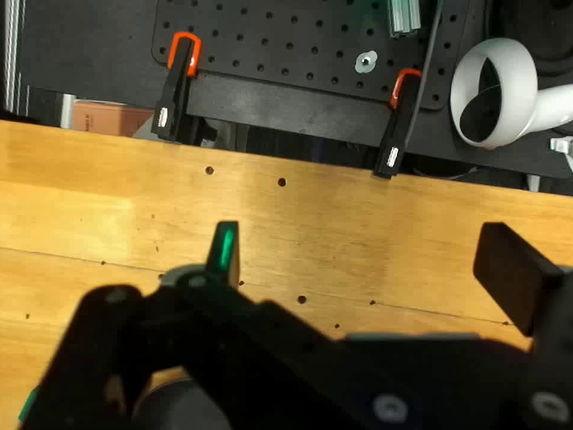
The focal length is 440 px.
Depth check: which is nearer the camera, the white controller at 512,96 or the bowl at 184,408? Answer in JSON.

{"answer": "white controller"}

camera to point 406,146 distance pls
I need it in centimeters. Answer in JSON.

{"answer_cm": 43.6}

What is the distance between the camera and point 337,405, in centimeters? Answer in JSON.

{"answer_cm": 7.0}

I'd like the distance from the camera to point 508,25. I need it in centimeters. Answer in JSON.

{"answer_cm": 42.9}

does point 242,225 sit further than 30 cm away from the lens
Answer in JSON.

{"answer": true}

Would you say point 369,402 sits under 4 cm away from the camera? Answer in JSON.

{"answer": false}

